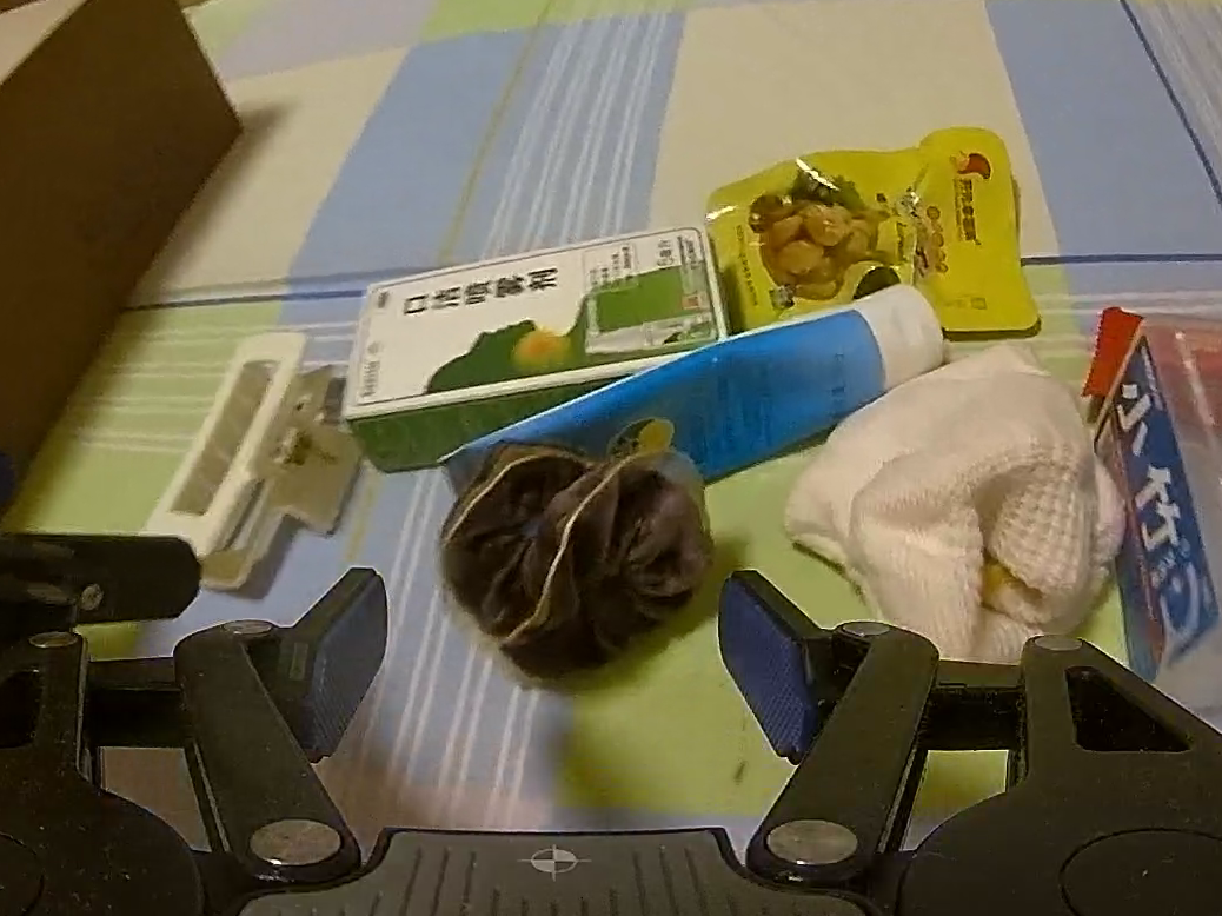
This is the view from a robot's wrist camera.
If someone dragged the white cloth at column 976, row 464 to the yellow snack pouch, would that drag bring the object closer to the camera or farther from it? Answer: Farther
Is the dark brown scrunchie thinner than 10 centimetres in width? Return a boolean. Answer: True
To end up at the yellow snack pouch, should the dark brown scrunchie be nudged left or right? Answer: Right
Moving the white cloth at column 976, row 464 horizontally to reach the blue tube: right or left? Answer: Left
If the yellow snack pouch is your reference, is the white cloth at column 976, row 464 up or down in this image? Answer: Down
